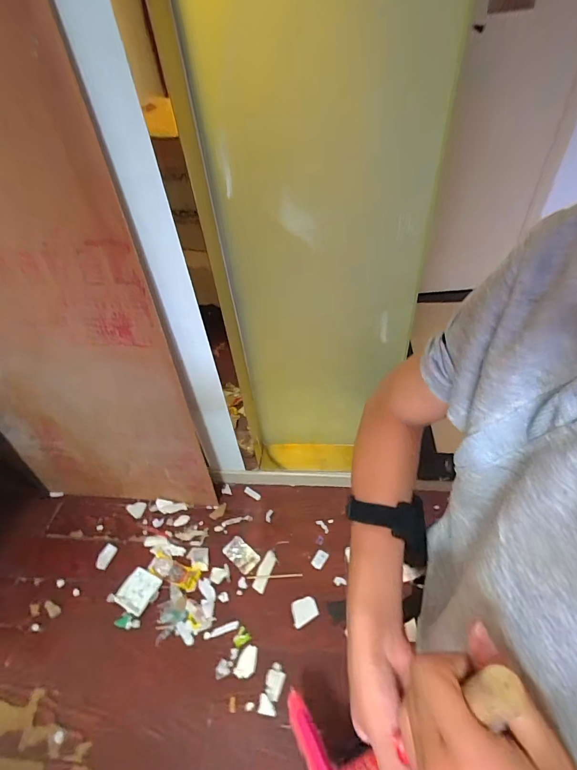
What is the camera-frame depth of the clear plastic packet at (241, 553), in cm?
139.9
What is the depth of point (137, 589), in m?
1.314
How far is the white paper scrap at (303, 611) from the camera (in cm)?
124.7
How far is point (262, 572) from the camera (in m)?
1.349
